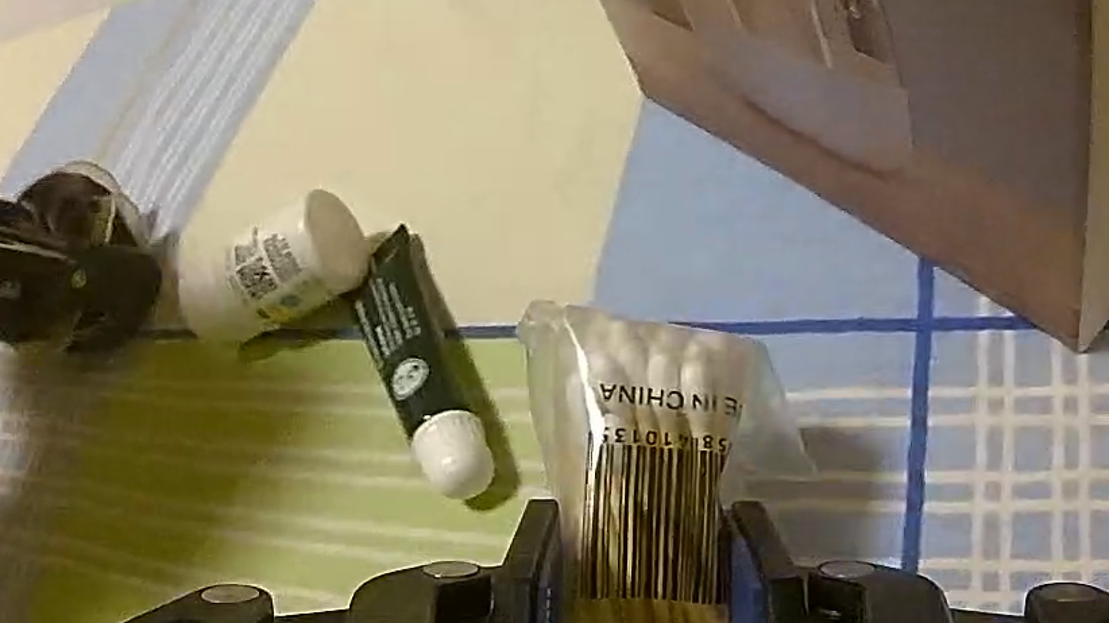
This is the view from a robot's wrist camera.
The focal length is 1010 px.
The breadth of the white bottle is about 1.1 inches.
Of the pair the crinkled plastic bag at column 650, row 420 and the white bottle, the one farther out is the white bottle.
A string stretched from the white bottle at column 298, row 260 to the crinkled plastic bag at column 650, row 420 would measure 5.6 inches.
